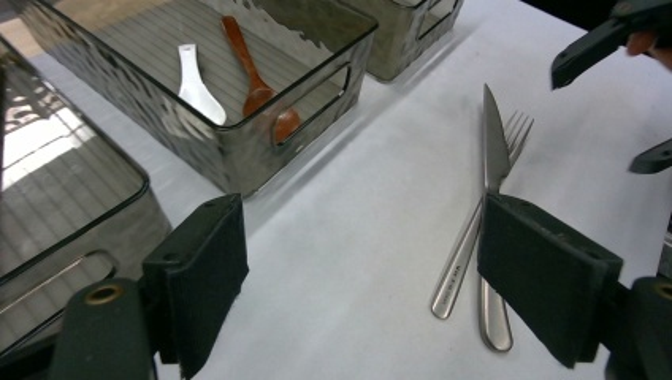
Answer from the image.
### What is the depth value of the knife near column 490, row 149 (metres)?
0.284 metres.

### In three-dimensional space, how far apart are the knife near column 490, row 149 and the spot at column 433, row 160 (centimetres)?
4.8 centimetres.

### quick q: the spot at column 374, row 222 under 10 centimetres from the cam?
No.

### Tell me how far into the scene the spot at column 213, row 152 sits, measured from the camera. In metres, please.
0.207 metres.

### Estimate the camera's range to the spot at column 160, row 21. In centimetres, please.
34.0 centimetres.

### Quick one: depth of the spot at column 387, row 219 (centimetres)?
25.1 centimetres.

